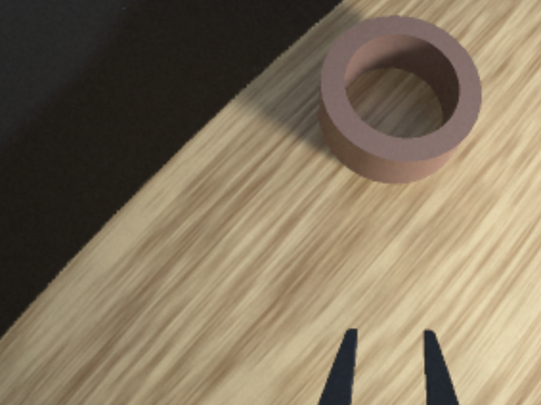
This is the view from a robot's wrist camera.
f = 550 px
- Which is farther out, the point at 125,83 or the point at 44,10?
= point at 125,83
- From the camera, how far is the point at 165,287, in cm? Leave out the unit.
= 36.1
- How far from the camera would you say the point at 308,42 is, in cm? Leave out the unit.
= 40.1
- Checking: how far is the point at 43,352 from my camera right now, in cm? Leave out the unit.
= 35.4
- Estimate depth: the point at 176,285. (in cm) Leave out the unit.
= 36.1
